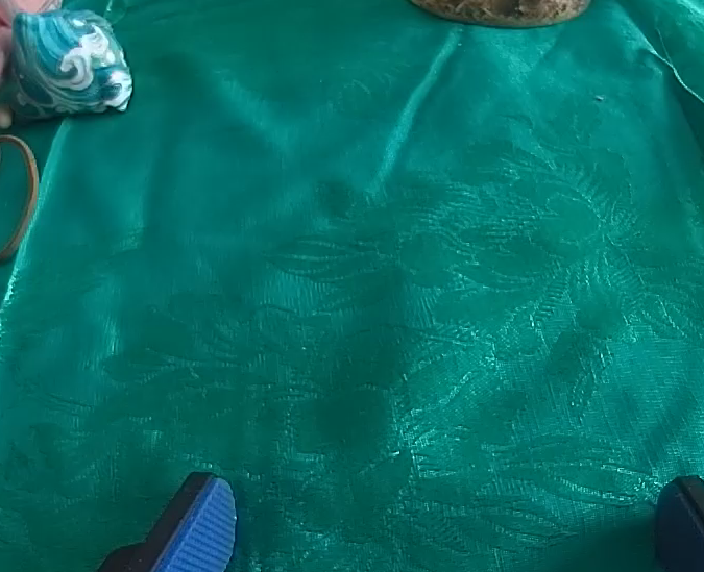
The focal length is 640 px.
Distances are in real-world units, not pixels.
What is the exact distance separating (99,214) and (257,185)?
0.164 feet

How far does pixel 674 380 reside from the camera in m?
0.126

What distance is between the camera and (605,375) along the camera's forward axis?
129mm

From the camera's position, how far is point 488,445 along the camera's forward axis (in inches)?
4.83

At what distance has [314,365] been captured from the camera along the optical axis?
14.1 cm

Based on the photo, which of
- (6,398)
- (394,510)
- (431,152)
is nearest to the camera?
(394,510)

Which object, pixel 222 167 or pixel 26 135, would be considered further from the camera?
pixel 26 135

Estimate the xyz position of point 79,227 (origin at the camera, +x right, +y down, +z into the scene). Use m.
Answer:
(-0.083, -0.018, 0.183)

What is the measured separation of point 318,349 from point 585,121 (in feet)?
0.370

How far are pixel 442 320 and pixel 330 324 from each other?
2.6 centimetres

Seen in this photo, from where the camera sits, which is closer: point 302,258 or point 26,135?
point 302,258

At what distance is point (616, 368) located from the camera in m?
0.130

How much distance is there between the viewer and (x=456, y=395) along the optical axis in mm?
131

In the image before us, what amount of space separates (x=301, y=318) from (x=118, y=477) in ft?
0.182

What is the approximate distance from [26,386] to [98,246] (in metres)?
0.047

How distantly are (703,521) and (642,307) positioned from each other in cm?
6.4

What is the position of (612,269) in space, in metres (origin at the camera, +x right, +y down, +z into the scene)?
(0.063, -0.004, 0.149)

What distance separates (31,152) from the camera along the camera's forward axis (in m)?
0.212

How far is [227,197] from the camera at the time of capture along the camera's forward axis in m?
0.182

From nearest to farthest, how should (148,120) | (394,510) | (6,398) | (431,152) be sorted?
(394,510), (6,398), (431,152), (148,120)

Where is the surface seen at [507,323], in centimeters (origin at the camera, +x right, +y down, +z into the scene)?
(3.5, 0.8, 14.2)

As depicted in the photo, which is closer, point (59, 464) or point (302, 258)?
point (59, 464)

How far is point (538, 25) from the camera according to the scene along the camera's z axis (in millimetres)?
232
